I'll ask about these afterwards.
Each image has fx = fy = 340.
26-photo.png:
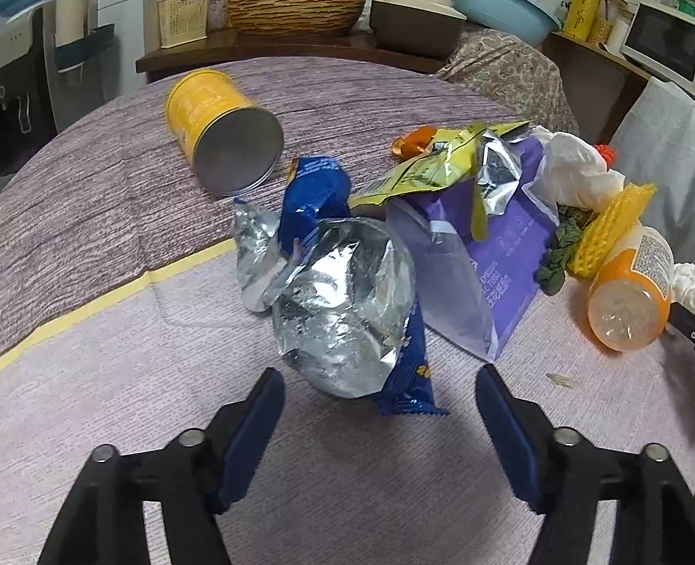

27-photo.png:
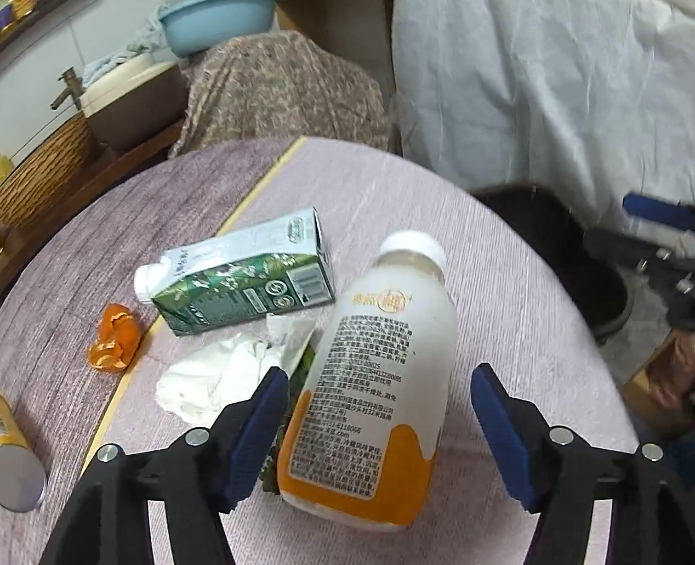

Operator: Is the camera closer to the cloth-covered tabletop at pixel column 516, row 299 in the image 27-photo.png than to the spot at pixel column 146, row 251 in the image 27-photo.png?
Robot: Yes
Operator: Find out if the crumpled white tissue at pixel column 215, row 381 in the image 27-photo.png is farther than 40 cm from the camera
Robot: No
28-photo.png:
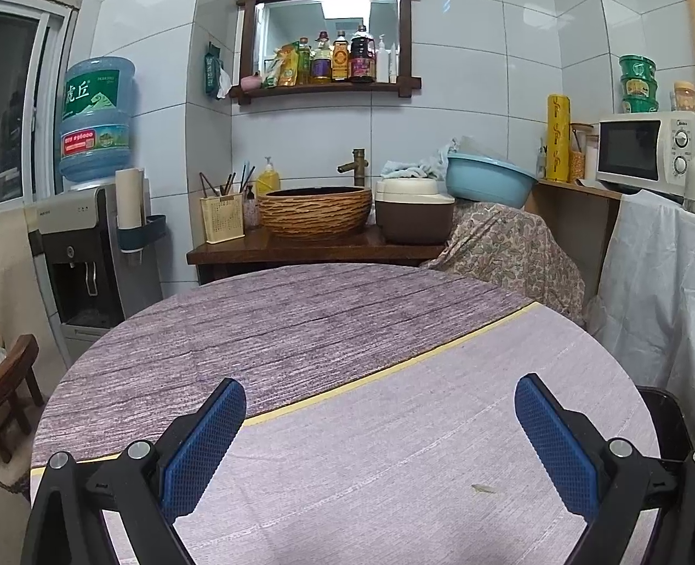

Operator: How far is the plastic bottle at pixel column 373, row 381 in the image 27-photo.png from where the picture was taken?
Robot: The camera is separated from the plastic bottle at pixel column 373, row 381 in the image 27-photo.png by 11.2 cm.
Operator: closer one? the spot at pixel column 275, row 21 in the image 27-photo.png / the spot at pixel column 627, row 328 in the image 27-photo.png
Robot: Comparing how far the spot at pixel column 275, row 21 in the image 27-photo.png and the spot at pixel column 627, row 328 in the image 27-photo.png are from the camera, the nearer is the spot at pixel column 627, row 328 in the image 27-photo.png.
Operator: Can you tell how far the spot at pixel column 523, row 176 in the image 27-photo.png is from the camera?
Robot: The depth at the spot at pixel column 523, row 176 in the image 27-photo.png is 55.8 cm.
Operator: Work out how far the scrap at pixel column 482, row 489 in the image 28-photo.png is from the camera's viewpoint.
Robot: As far as I can tell, the scrap at pixel column 482, row 489 in the image 28-photo.png is 21.6 cm from the camera.
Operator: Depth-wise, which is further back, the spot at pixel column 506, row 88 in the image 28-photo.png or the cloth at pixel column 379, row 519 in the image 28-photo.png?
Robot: Checking the spot at pixel column 506, row 88 in the image 28-photo.png against the cloth at pixel column 379, row 519 in the image 28-photo.png, the farther from the camera turns out to be the spot at pixel column 506, row 88 in the image 28-photo.png.
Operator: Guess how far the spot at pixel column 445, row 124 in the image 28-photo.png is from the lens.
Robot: The camera is separated from the spot at pixel column 445, row 124 in the image 28-photo.png by 122.6 cm.
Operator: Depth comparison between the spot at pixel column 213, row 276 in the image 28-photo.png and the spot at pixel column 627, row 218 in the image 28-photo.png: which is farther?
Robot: Ranking the spot at pixel column 213, row 276 in the image 28-photo.png and the spot at pixel column 627, row 218 in the image 28-photo.png by depth, the farther comes out as the spot at pixel column 213, row 276 in the image 28-photo.png.
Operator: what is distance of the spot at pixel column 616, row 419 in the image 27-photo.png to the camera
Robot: The distance from the camera to the spot at pixel column 616, row 419 in the image 27-photo.png is 12.6 cm.
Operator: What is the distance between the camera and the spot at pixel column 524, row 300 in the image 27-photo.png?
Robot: The estimated depth of the spot at pixel column 524, row 300 in the image 27-photo.png from the camera is 18.7 cm.
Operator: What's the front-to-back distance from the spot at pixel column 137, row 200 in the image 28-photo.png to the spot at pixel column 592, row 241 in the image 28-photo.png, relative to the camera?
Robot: Measured from the camera, the spot at pixel column 592, row 241 in the image 28-photo.png sits behind the spot at pixel column 137, row 200 in the image 28-photo.png by 25.9 cm.
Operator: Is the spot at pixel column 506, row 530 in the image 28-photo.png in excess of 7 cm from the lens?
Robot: Yes
